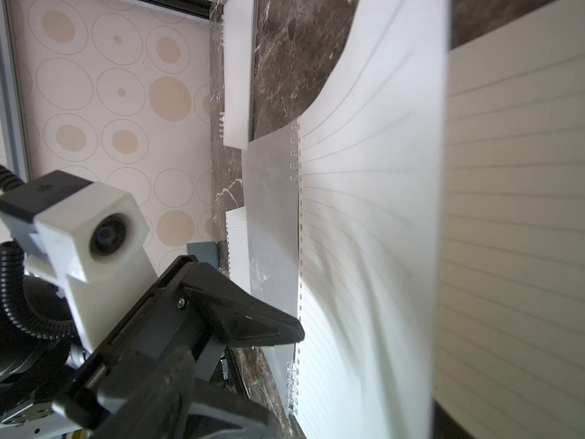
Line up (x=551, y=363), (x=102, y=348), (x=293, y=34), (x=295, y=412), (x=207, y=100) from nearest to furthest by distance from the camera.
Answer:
(x=551, y=363)
(x=102, y=348)
(x=293, y=34)
(x=295, y=412)
(x=207, y=100)

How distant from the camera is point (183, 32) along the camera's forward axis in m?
0.63

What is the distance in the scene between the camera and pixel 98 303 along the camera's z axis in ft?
0.40

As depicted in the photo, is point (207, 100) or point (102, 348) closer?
point (102, 348)

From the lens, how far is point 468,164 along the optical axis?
0.332 feet

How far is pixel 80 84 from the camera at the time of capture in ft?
1.81

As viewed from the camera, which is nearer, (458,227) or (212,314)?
(458,227)

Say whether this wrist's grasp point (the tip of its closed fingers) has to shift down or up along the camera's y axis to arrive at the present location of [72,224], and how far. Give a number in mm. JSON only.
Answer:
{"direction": "up", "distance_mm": 48}

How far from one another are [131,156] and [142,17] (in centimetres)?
31.7

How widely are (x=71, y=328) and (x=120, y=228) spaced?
0.10 metres

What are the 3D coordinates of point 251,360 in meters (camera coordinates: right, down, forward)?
(-0.067, 0.210, 0.392)

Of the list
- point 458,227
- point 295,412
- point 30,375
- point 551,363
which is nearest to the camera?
point 551,363

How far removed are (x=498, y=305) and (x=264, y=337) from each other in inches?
4.68

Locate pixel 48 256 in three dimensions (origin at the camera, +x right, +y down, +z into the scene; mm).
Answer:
(-104, 15, 99)

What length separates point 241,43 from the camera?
1.149 feet

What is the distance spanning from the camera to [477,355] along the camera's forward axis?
10.1cm

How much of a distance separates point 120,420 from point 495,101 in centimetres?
14.8

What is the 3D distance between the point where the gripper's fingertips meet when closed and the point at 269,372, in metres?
0.26

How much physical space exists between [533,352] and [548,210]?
0.04 m

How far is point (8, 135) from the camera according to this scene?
0.49 meters

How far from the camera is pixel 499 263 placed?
94mm

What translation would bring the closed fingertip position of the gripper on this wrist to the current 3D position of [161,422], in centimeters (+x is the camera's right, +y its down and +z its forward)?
(-3.5, 0.7, -2.3)

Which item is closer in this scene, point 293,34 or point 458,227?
point 458,227

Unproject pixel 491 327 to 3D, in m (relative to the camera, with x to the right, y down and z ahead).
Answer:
(0.074, 0.038, 0.097)

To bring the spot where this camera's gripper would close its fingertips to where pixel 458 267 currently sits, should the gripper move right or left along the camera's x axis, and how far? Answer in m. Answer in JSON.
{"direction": "right", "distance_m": 0.073}

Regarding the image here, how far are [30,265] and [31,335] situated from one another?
0.07 metres

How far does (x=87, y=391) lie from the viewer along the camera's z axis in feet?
0.39
